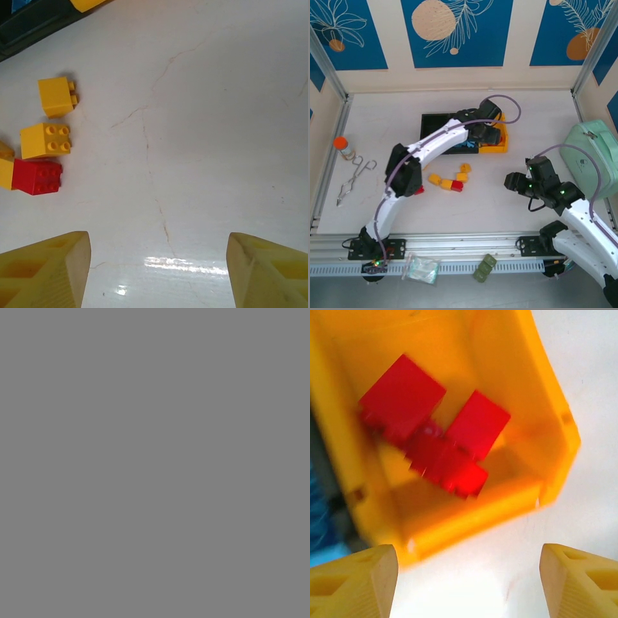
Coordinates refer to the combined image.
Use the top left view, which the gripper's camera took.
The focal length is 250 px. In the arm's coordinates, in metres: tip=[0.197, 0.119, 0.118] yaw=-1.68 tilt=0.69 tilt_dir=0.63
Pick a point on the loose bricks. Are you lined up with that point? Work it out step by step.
Loose bricks: at (46, 140)
Where the gripper would land if it went straight down: (228, 202)
Offset right in the picture ≈ -0.169 m
Offset up in the picture ≈ 0.050 m
Picture right, in the arm's axes = (cos(yaw), sin(yaw)) = (cos(-1.68), sin(-1.68)) = (-0.109, -0.994)
Picture up, in the arm's axes = (-sin(yaw), cos(yaw)) = (0.994, -0.109)
Move = offset right × picture right + offset up × picture up = -0.169 × (-0.109, -0.994) + 0.050 × (0.994, -0.109) = (0.068, 0.163) m
Goal = tip + move = (0.197, 0.119) + (0.068, 0.163) = (0.265, 0.282) m
Distance to move = √(0.068² + 0.163²) = 0.177 m
Lined up (within 0.02 m)? 0.177 ≥ 0.02, so no
